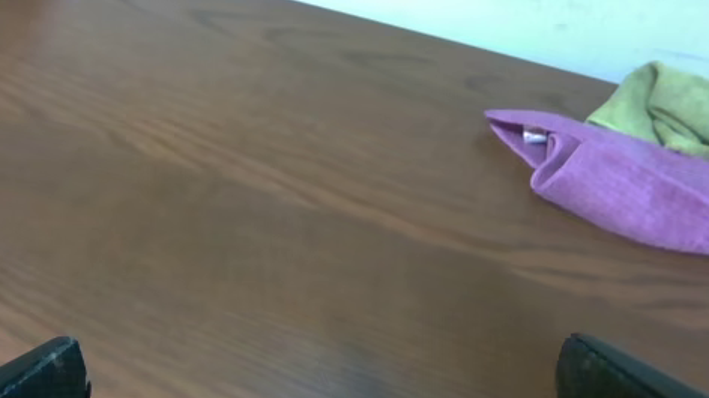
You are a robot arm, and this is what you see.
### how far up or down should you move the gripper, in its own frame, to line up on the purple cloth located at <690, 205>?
down 9.5cm

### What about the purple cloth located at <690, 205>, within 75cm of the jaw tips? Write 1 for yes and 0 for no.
1

